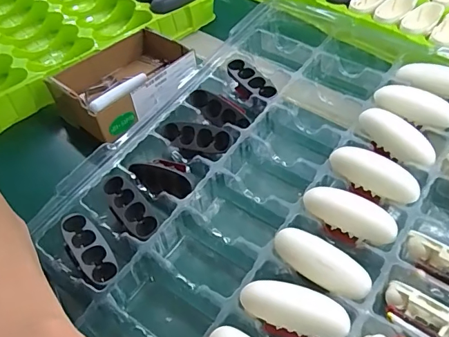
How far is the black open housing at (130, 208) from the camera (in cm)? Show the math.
Opposite edges: (108, 178), (151, 235)
Physical size ~ 5.4 cm
Size in the image = sqrt((151 - 108)**2 + (235 - 178)**2) = 71 px
Focal length ~ 430 px
Depth = focal length * physical size / size in the image = 430 * 5.4 / 71 = 32.7 cm
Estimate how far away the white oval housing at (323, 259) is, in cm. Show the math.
Opposite edges: (275, 235), (369, 291)
Physical size ~ 7.2 cm
Size in the image = sqrt((369 - 275)**2 + (291 - 235)**2) = 109 px
Depth = focal length * physical size / size in the image = 430 * 7.2 / 109 = 28.4 cm
